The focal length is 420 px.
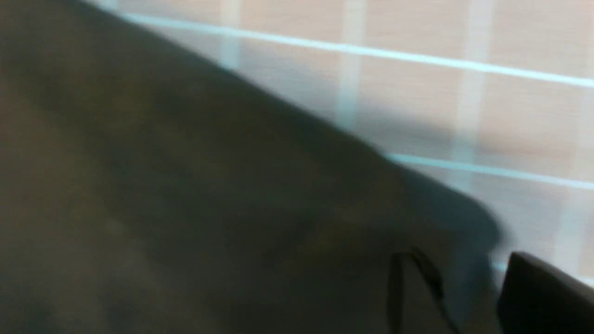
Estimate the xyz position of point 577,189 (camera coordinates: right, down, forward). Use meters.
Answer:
(0.113, 0.006, 0.176)

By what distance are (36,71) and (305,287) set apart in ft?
0.46

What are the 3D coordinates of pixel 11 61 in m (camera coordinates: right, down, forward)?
(-0.116, -0.045, 0.166)

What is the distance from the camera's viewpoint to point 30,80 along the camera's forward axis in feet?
0.55

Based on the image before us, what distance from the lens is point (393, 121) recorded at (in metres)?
0.17

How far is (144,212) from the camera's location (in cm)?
17.9

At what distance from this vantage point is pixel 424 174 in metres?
0.18

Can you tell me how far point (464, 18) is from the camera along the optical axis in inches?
6.41

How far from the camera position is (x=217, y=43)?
0.17 m

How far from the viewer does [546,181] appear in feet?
0.58

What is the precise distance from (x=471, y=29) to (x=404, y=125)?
4.4 cm

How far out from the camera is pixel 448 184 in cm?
17.7

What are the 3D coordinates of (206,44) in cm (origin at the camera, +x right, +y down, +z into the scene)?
(-3.9, -5.2, 16.7)

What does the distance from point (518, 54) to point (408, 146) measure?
55 mm

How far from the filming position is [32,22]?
16.3cm

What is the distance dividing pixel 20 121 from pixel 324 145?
0.405 feet

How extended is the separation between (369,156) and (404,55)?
1.66 inches

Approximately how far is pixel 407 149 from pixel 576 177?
7.1 cm
